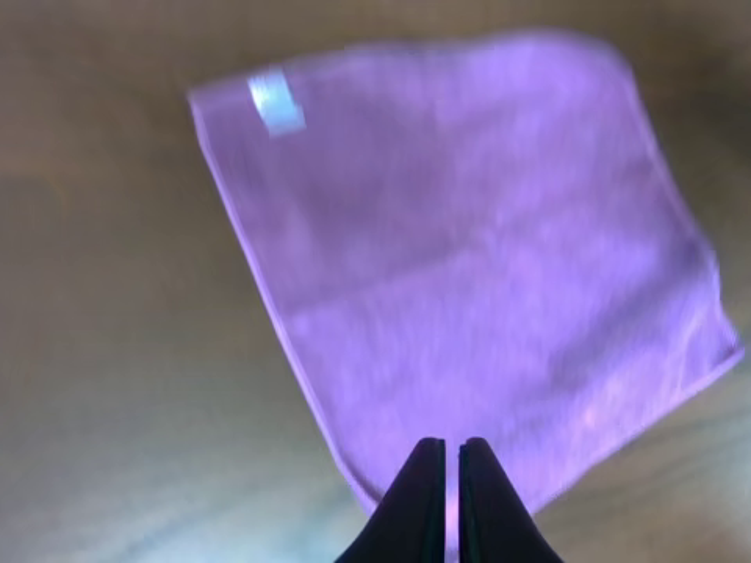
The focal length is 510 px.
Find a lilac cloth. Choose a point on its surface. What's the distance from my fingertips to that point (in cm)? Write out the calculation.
Where the fingertips would meet: pixel (443, 462), depth ≈ 9.5 cm
Lilac cloth: pixel (477, 249), depth ≈ 32.4 cm
Ahead = object depth − fingertip depth = 32.4 − 9.5 = 22.9 cm
Right of the fingertips ≈ 1.9 cm
Down from the fingertips ≈ -5.5 cm
Total distance = √(ahead² + right² + down²) = √(22.9² + 1.9² + (-5.5)²) = 23.6 cm
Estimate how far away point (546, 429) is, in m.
0.317
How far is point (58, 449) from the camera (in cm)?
24.0
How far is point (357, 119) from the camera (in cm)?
31.3
